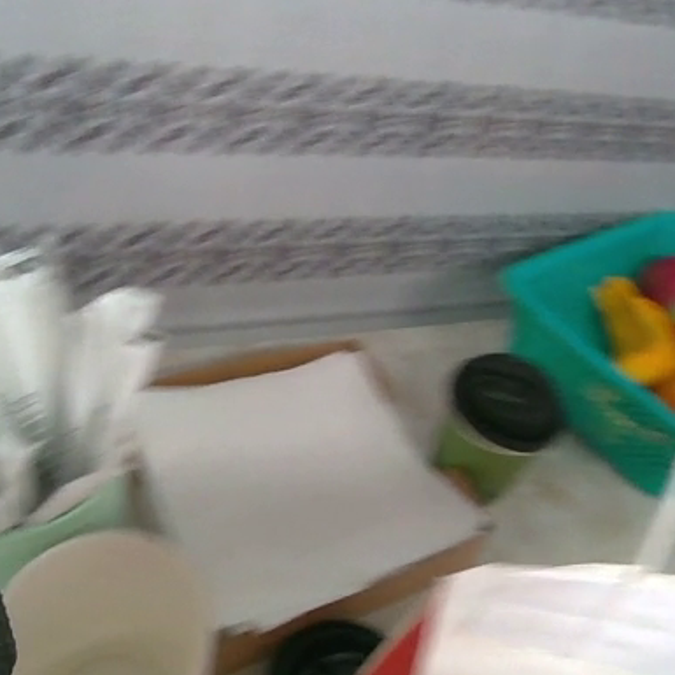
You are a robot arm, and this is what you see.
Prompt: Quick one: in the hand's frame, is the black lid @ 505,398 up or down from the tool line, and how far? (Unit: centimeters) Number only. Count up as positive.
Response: -15.5

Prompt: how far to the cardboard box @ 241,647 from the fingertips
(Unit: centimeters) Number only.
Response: 34.4

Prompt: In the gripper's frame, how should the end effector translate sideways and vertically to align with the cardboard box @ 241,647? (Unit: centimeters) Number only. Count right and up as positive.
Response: [-6.4, -25.1]

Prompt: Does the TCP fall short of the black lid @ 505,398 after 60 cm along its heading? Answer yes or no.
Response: no

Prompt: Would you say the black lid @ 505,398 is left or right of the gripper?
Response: right

